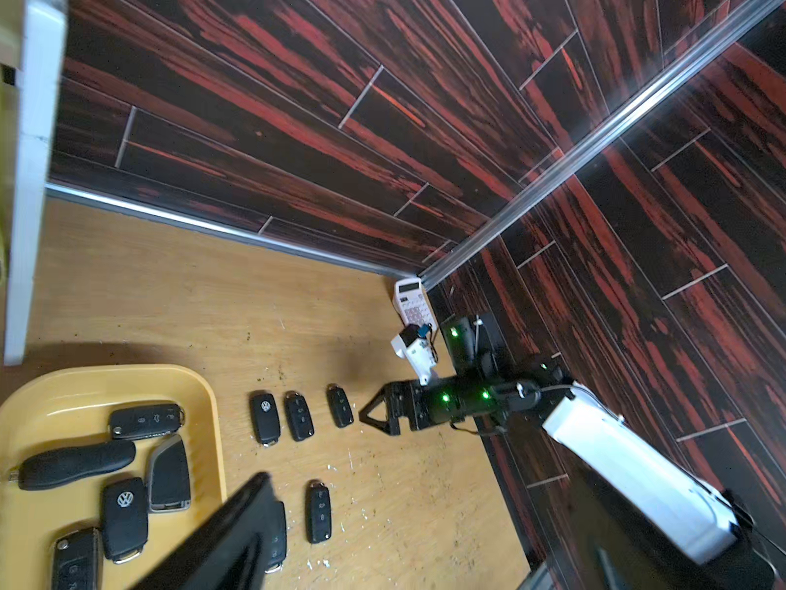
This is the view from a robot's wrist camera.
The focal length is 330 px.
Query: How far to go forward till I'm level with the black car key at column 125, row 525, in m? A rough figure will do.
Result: 0.13
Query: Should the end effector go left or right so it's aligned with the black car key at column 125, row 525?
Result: left
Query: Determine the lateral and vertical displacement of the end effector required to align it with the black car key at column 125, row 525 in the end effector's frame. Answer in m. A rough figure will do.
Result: 0.29 left / 0.24 down
